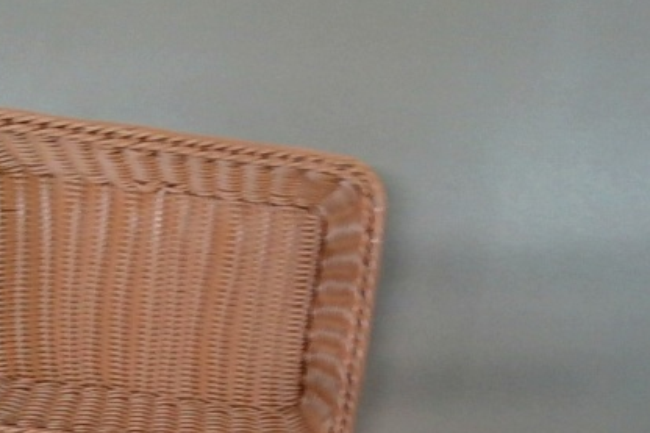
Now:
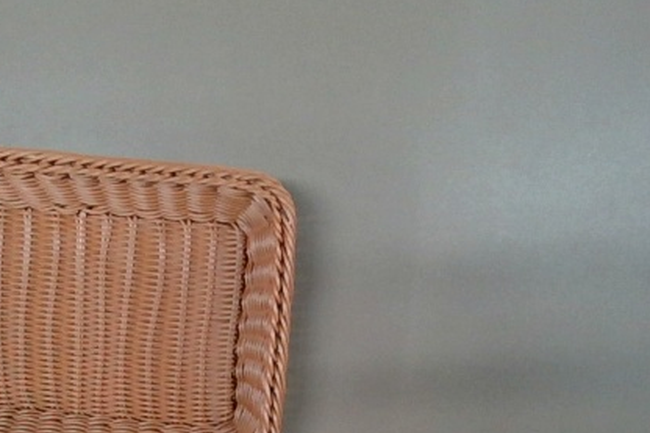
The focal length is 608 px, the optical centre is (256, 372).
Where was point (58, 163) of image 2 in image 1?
[149, 139]
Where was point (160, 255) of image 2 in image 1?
[237, 237]
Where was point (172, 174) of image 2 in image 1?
[263, 155]
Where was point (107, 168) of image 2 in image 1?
[198, 146]
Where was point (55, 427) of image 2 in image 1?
[122, 405]
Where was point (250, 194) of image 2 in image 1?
[339, 180]
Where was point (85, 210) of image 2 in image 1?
[165, 188]
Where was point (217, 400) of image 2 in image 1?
[285, 385]
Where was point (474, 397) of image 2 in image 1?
[538, 392]
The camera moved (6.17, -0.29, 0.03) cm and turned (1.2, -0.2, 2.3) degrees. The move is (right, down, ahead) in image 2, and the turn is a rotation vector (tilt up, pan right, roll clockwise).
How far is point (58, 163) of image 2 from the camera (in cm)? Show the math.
In image 1: (149, 139)
Lens distortion: small
Corrected for the turn = (149, 139) rotated by (-1.2, 0.2, -2.3) degrees = (143, 158)
Disparity in x = 143 - 58 = 85 px
Pixels from centre = 143 - 256 = -113 px
Depth = (focal length * move right - pixels from centre * move ahead) / disparity = (608 * 6.17 - (-113) * 0.03) / 85 = (3751.36 - (-3.39)) / 85 = 3754.75 / 85 = 44.2 cm
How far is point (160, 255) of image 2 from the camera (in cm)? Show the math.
In image 1: (237, 237)
Lens distortion: small
Corrected for the turn = (237, 237) rotated by (-1.2, 0.2, -2.3) degrees = (234, 251)
Disparity in x = 234 - 160 = 74 px
Pixels from centre = 234 - 256 = -22 px
Depth = (focal length * move right - pixels from centre * move ahead) / disparity = (608 * 6.17 - (-22) * 0.03) / 74 = (3751.36 - (-0.66)) / 74 = 3752.02 / 74 = 50.7 cm
